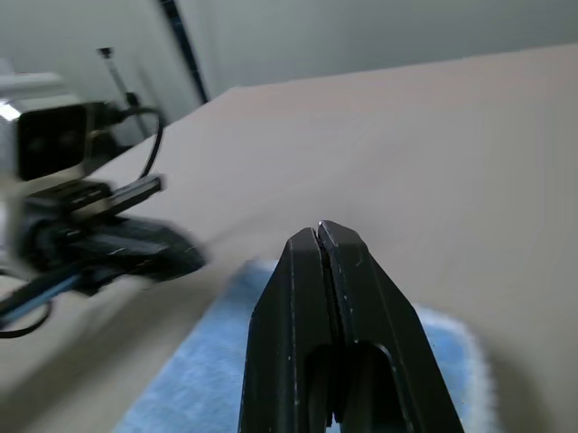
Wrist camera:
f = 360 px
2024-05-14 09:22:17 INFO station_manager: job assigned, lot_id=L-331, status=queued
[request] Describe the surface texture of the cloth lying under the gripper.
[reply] The cloth looks soft and slightly fuzzy, with a mottled surface.
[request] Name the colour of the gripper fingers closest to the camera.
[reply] The gripper fingers closest to the camera are black.
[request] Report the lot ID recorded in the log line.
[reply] L-331
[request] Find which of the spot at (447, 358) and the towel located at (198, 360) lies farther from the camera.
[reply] the towel located at (198, 360)
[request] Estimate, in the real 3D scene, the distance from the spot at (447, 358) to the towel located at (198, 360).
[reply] about 14.4 cm
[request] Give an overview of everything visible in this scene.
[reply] A closed pair of dark gripper fingers points over a light blue cloth lying on a pale beige surface. Another robot arm with a dark gripper and cables reaches in from the left, out of focus. A plain grey-green background with thin dark poles is visible behind the surface.
